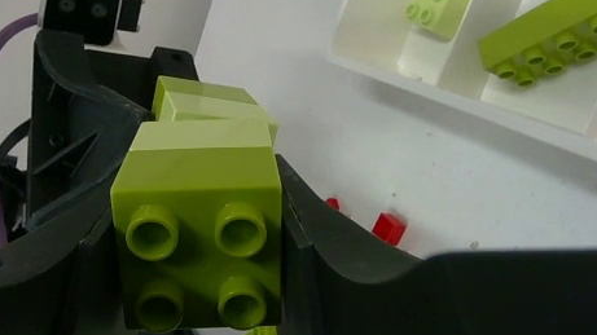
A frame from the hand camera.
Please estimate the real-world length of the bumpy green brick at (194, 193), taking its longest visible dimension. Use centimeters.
4.7 cm
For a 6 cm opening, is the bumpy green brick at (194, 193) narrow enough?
yes
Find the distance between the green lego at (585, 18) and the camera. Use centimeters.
22.9 cm
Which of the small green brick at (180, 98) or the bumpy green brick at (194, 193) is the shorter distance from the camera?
the bumpy green brick
